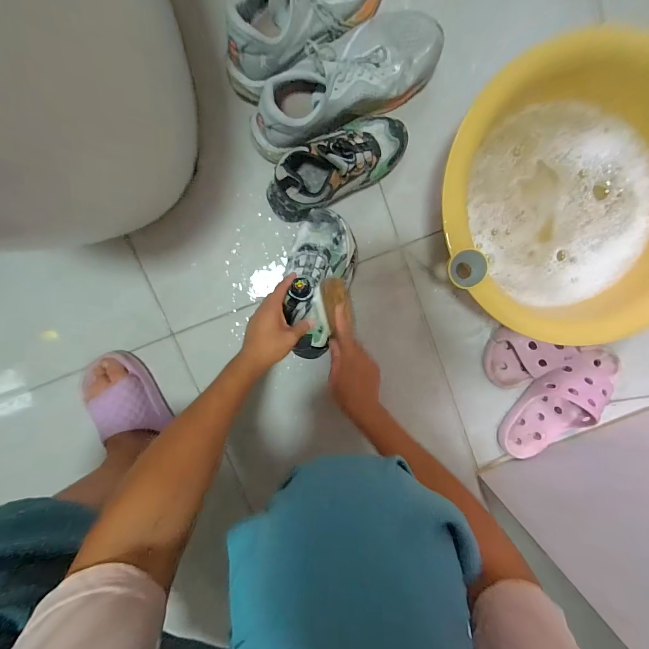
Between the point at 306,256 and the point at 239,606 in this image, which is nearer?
the point at 239,606

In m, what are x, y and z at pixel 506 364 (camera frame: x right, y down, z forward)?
(0.307, 0.067, 0.558)

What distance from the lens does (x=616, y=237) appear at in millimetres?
480

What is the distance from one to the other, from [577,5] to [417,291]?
480 mm

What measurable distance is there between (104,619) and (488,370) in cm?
55.4

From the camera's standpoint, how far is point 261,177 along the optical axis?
51.9 cm

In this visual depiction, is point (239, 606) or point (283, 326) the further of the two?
point (283, 326)

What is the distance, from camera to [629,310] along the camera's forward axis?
46.2 centimetres

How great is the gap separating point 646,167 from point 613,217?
0.073 m

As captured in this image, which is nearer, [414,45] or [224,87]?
[414,45]

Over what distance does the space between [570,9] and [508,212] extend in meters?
0.327

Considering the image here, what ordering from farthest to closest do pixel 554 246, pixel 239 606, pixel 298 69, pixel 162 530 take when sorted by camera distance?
pixel 554 246 > pixel 298 69 > pixel 162 530 > pixel 239 606

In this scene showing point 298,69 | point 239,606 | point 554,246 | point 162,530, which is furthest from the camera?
point 554,246

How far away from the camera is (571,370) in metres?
0.542

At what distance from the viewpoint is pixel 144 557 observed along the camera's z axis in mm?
239

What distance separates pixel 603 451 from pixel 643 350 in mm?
198

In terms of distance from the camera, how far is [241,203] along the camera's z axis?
0.522 meters

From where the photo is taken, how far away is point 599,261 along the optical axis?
48.4cm

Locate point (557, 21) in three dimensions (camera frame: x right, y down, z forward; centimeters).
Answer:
(35.4, -45.9, 50.1)

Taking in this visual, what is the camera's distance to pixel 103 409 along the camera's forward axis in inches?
18.74

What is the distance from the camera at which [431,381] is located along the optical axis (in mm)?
564

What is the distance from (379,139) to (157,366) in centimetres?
48.7

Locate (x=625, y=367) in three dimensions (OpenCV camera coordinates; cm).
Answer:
(53.0, 7.6, 58.2)
